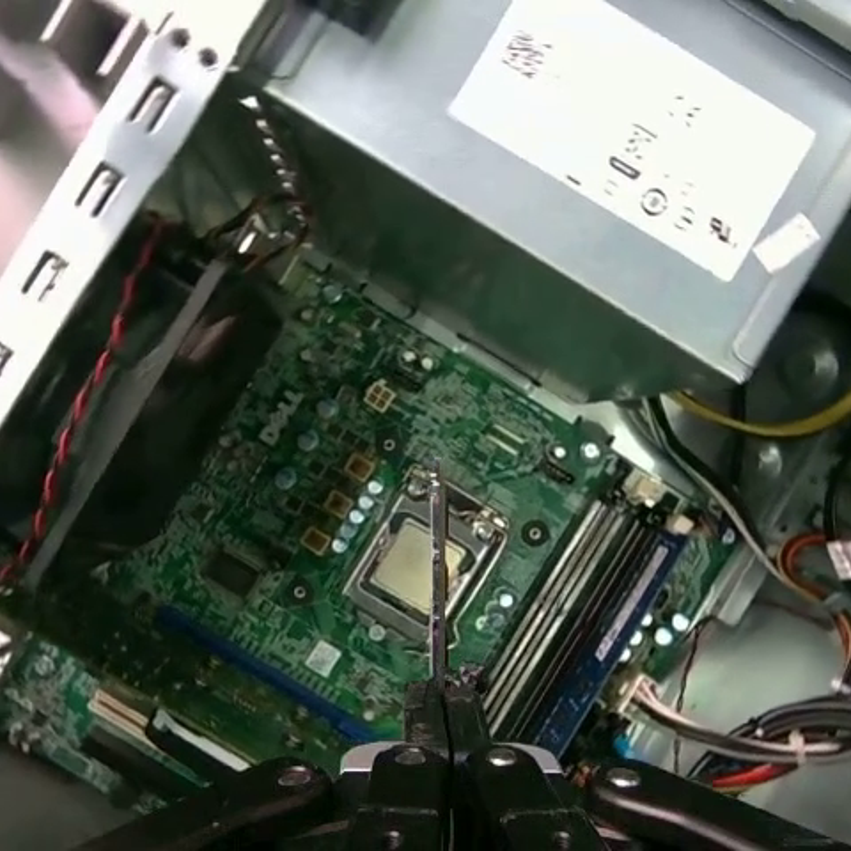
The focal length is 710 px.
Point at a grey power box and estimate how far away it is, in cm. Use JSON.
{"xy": [607, 187], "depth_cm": 16.6}
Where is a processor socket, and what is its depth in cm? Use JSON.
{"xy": [390, 580], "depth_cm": 30.1}
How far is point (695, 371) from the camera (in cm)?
17.6
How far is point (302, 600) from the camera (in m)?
0.31
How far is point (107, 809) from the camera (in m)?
0.30
